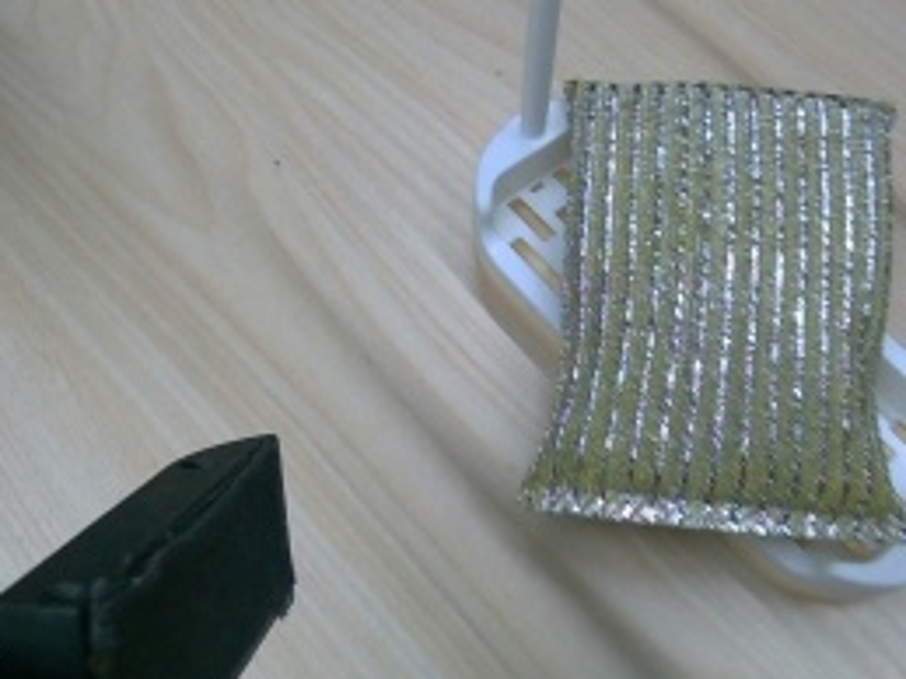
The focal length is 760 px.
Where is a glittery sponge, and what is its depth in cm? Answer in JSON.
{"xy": [722, 299], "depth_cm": 19.5}
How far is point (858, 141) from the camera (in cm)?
20.8
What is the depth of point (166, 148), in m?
0.241
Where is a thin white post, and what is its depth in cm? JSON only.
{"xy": [536, 61], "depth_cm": 19.7}
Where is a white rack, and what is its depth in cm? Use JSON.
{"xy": [519, 215], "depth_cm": 22.7}
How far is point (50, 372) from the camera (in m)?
0.212
